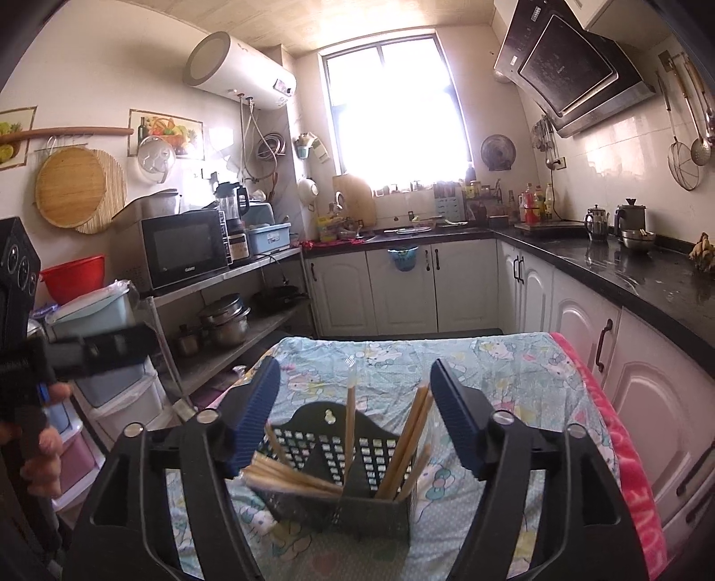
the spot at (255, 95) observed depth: 1.47 m
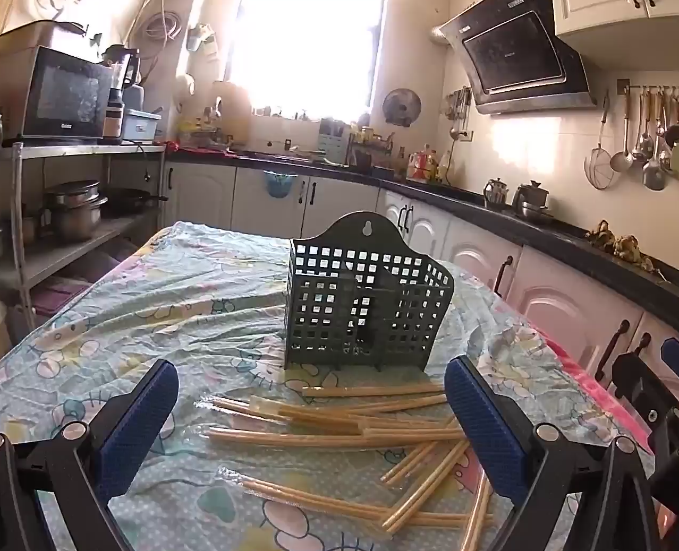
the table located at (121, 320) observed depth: 0.33 m
